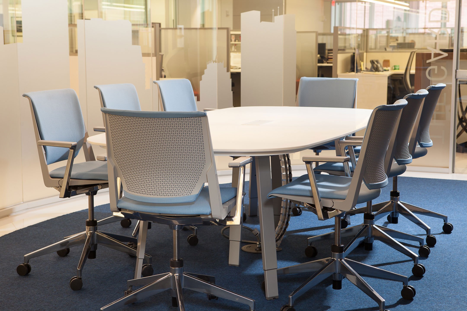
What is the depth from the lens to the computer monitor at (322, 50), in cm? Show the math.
Edge pixels: (321, 42), (321, 56)
Real span parallel to the image plane ≈ 16.7 cm
Apparent span = 56 − 42 = 14 px
Focal length ≈ 490 px
Depth = focal length × real span / apparent span = 490 × 16.7 / 14 = 584.5 cm
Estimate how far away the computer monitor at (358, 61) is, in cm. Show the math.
Edge pixels: (356, 47), (356, 72)
Real span parallel to the image plane ≈ 31.0 cm
Apparent span = 72 − 47 = 25 px
Depth = focal length × real span / apparent span = 490 × 31.0 / 25 = 607.6 cm
